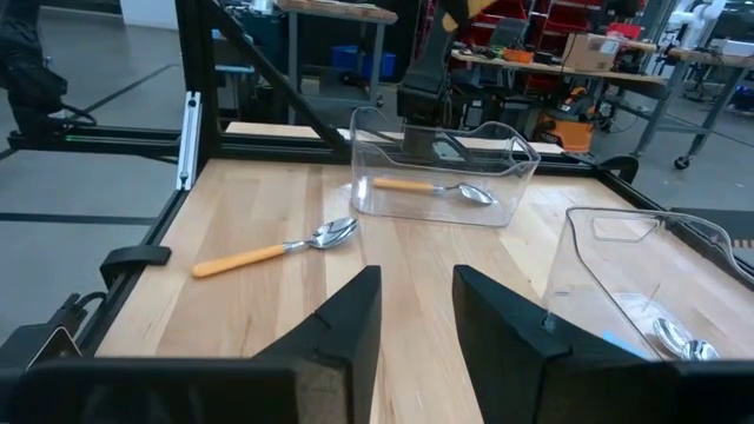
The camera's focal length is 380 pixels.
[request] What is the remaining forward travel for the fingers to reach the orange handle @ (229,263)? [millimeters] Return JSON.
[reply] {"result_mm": 253}
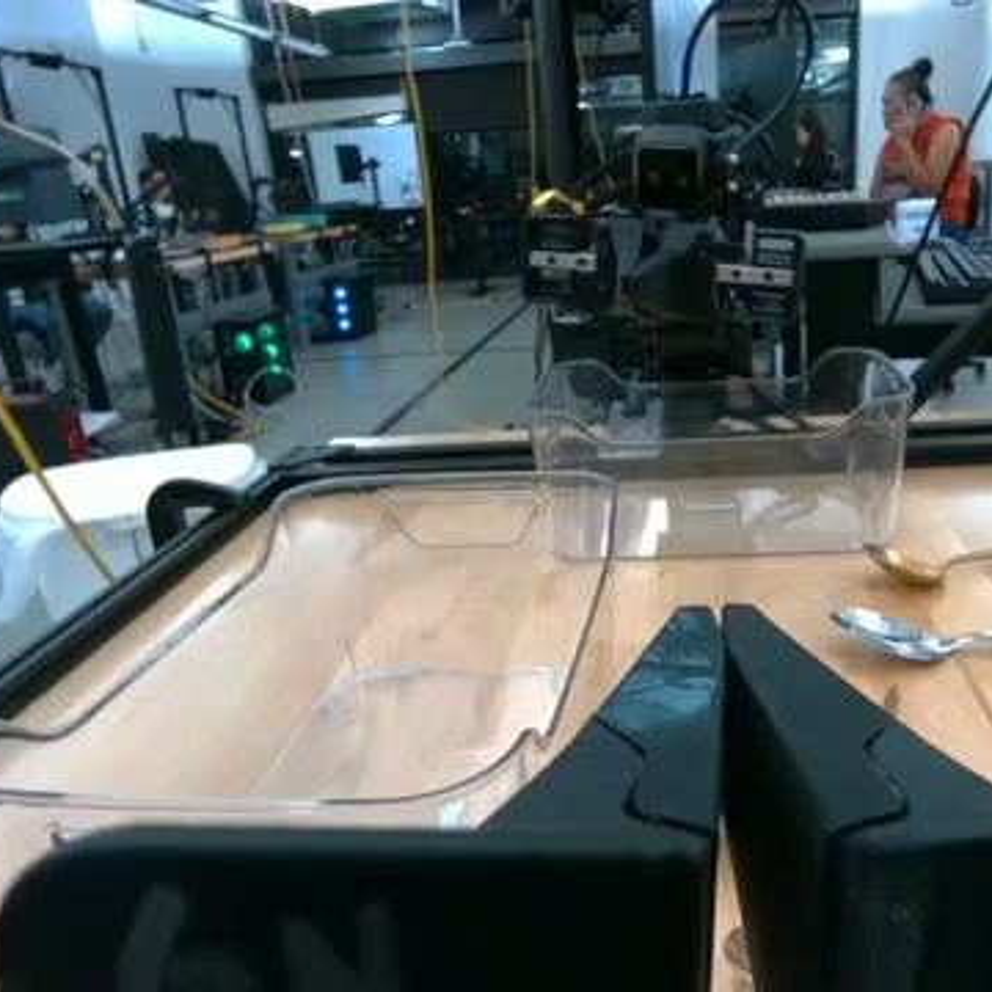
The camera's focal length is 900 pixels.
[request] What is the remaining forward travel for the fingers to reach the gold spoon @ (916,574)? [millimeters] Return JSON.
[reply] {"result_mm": 387}
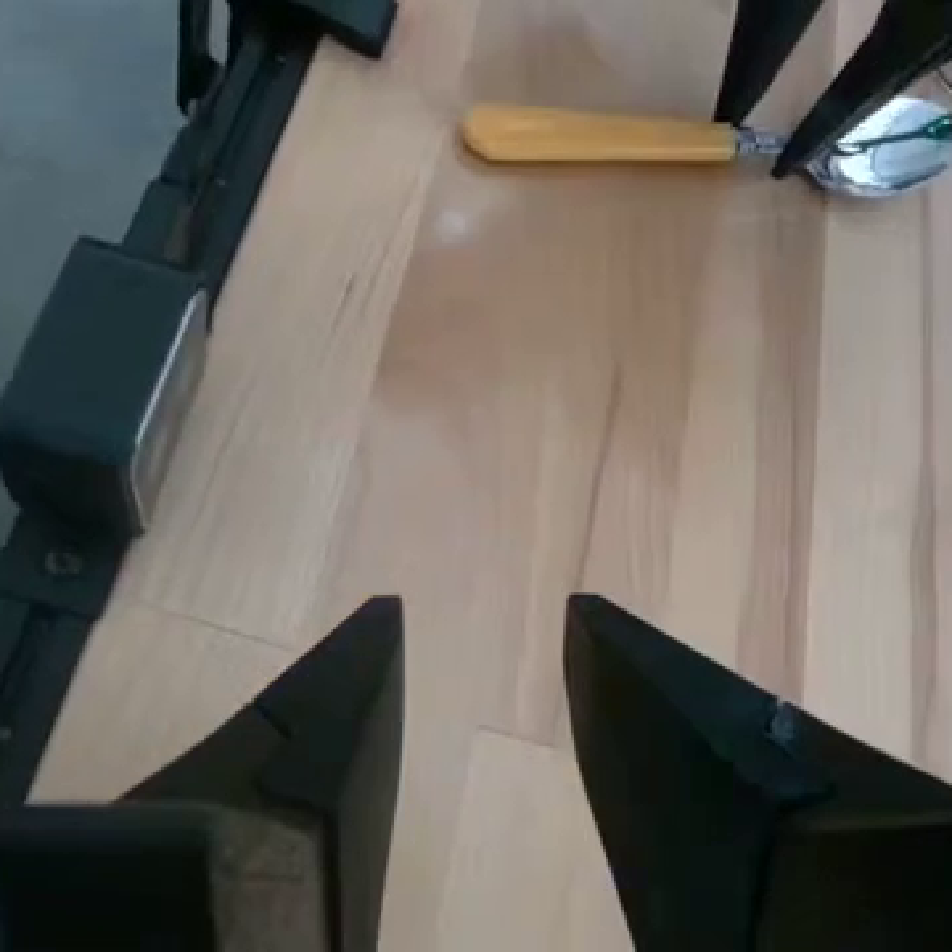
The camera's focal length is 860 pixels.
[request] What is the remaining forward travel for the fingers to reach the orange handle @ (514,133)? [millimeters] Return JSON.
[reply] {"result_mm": 182}
